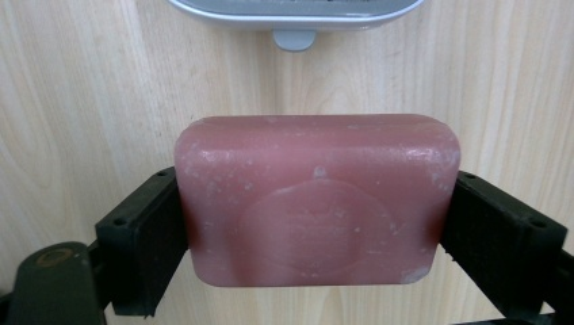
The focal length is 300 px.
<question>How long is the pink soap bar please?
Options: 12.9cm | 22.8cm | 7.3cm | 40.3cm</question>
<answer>7.3cm</answer>
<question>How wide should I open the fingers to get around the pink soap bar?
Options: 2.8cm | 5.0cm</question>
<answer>5.0cm</answer>
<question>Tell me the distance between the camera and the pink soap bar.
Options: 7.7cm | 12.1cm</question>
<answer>7.7cm</answer>
